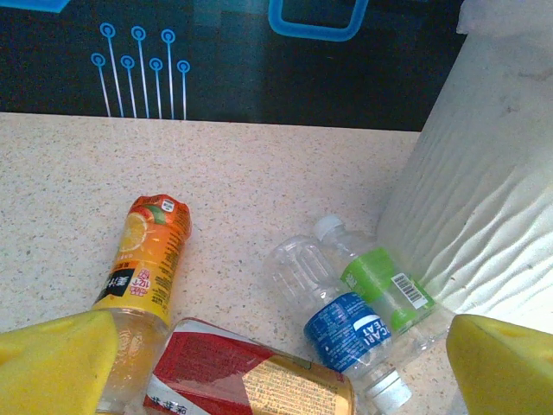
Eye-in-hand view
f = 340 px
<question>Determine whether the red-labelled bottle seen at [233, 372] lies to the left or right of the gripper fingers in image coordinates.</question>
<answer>left</answer>
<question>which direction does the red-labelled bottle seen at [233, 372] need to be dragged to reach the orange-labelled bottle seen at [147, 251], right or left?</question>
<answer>left</answer>
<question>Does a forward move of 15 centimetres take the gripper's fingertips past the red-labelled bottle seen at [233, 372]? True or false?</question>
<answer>true</answer>
